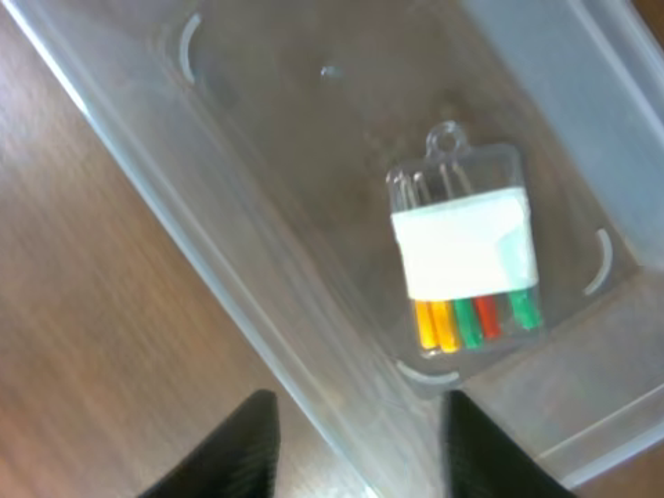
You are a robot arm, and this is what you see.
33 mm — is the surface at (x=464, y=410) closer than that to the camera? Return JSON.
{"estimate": false}
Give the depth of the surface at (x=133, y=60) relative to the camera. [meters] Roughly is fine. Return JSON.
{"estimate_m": 0.29}
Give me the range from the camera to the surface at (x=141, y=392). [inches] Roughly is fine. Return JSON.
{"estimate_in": 12}
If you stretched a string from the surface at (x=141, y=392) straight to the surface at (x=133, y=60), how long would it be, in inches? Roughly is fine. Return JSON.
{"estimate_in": 9}
